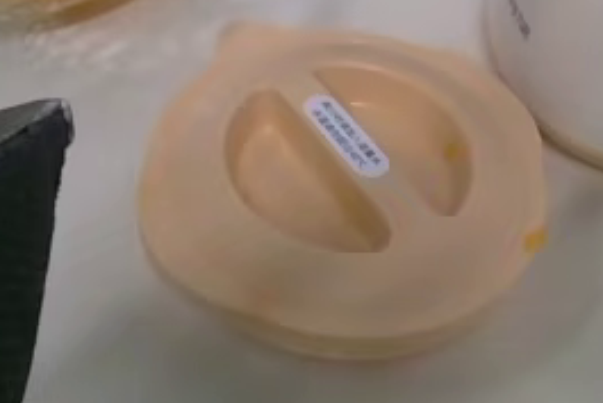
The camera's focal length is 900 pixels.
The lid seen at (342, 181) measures 0.13 meters across.
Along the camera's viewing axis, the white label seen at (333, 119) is 0.30 meters out.
